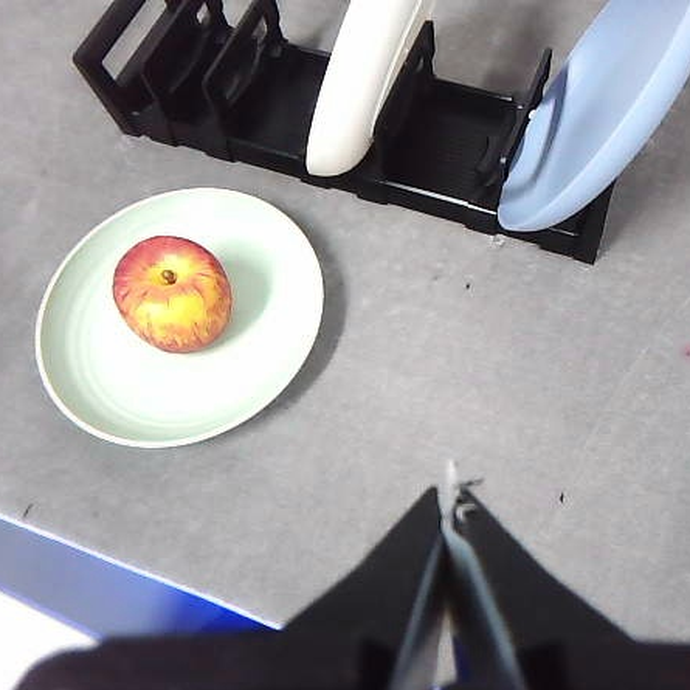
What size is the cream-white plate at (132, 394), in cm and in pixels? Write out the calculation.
Real size ≈ 19.6 cm
Opposite edges: (45, 384), (312, 251)
Size in pixels = √((312 − 45)² + (384 − 251)²) = 298 px
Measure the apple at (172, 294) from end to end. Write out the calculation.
Real size ≈ 7.4 cm
Opposite edges: (172, 236), (172, 351)
Size in pixels = 351 − 236 = 115 px
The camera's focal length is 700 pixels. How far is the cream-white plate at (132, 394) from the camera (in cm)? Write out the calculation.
Depth = focal length × real size ÷ size in pixels = 700 × 19.6 ÷ 298 = 46.0 cm
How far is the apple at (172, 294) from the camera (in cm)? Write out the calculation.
Depth = focal length × real size ÷ size in pixels = 700 × 7.4 ÷ 115 = 45.0 cm
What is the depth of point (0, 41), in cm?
62.4
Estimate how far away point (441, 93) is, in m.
0.555
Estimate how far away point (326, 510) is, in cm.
44.6
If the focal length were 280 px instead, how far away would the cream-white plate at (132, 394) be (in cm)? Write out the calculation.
Depth = focal length × real size ÷ size in pixels = 280 × 19.6 ÷ 298 = 18.4 cm
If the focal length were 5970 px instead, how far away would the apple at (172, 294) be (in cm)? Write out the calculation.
Depth = focal length × real size ÷ size in pixels = 5970 × 7.4 ÷ 115 = 384.2 cm
